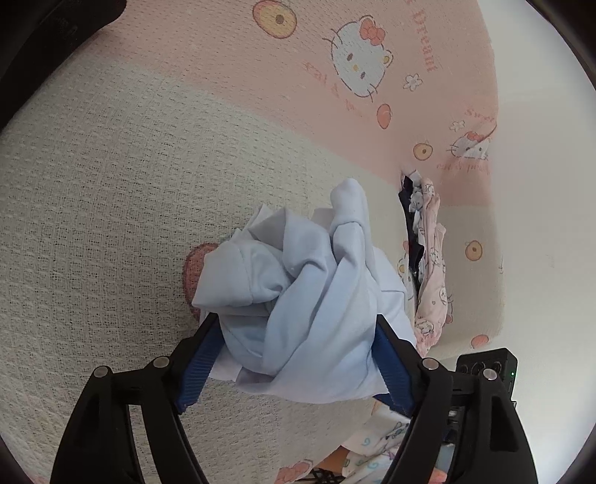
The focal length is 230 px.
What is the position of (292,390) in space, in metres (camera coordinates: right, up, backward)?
(-0.001, -0.063, -0.090)

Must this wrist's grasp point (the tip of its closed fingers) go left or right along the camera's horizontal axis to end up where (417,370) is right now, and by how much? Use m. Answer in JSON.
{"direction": "right", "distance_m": 0.045}

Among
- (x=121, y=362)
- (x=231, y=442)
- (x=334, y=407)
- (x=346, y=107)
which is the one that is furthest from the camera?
(x=346, y=107)

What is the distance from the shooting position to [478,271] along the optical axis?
519mm

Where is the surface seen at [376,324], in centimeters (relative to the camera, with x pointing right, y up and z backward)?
(3.9, -3.4, -9.9)

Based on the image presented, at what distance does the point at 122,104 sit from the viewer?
3.56 inches

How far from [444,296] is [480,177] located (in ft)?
1.448

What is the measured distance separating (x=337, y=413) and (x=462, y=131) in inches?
31.66

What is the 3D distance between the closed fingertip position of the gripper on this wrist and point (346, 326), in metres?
0.045

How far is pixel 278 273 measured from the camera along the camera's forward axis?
9.4cm

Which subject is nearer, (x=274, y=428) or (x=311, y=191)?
(x=274, y=428)

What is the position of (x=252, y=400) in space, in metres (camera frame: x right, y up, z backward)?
(-0.029, -0.105, -0.135)

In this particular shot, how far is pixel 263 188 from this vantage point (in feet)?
0.572

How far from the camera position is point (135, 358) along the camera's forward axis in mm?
89

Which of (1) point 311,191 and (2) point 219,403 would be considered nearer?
(2) point 219,403

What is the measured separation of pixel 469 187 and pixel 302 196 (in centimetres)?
66.3

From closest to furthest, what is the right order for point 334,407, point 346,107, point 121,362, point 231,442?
point 121,362 < point 231,442 < point 334,407 < point 346,107

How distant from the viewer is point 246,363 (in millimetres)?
91

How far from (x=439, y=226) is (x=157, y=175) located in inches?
22.64

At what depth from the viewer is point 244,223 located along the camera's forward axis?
15.7cm

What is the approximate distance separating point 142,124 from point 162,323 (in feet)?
0.394

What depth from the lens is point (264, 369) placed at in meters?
0.088

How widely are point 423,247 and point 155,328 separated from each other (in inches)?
18.69

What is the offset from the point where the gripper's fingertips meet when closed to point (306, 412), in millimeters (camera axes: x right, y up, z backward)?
(12, -112, -42)

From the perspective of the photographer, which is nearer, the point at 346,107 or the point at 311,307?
the point at 311,307

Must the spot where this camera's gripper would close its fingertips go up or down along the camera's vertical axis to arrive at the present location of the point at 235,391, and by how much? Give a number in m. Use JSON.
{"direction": "down", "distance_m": 0.057}

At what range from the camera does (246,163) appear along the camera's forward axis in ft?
0.541
